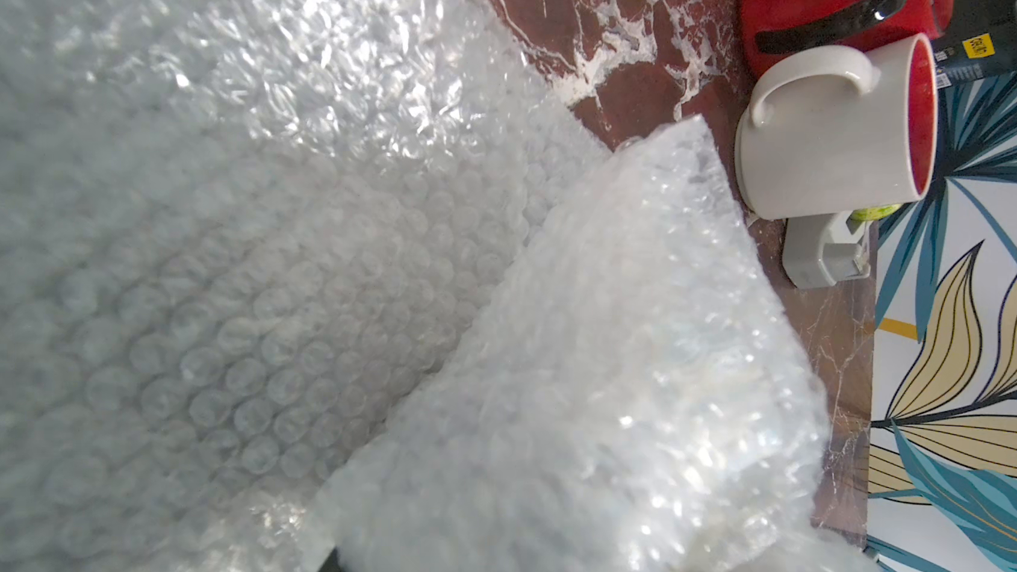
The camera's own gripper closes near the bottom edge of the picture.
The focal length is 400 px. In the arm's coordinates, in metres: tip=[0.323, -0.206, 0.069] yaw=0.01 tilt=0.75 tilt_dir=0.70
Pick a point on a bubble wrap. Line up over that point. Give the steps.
Bubble wrap: pixel (227, 173)
Spot straight below the gripper: (370, 476)
Offset right in the picture ~ -0.041 m
Offset up in the picture ~ 0.086 m
Picture right, in the arm's axes = (cos(yaw), sin(yaw)) = (cos(0.01), sin(0.01)) = (1.000, 0.010)
Picture up, in the arm's axes = (-sin(yaw), cos(yaw)) = (-0.010, 1.000)
Move = offset right * picture right + offset up * picture up = -0.041 * (1.000, 0.010) + 0.086 * (-0.010, 1.000) = (-0.042, 0.086) m
Goal = tip + move = (0.323, -0.206) + (-0.042, 0.086) = (0.281, -0.120) m
Distance to move = sqrt((-0.042)**2 + 0.086**2) = 0.096 m
Lined up to begin with (within 0.02 m)? 0.096 >= 0.02, so no
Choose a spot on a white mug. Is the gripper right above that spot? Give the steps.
White mug: pixel (837, 125)
Spot straight below the gripper: (370, 476)
Offset right in the picture ~ 0.255 m
Offset up in the picture ~ 0.148 m
Picture right, in the arm's axes = (cos(yaw), sin(yaw)) = (cos(0.01), sin(0.01)) = (1.000, 0.010)
Picture up, in the arm's axes = (-sin(yaw), cos(yaw)) = (-0.010, 1.000)
Move = offset right * picture right + offset up * picture up = 0.255 * (1.000, 0.010) + 0.148 * (-0.010, 1.000) = (0.254, 0.151) m
Goal = tip + move = (0.323, -0.206) + (0.254, 0.151) = (0.577, -0.055) m
Distance to move = sqrt(0.254**2 + 0.151**2) = 0.295 m
Lined up (within 0.02 m)? 0.295 >= 0.02, so no
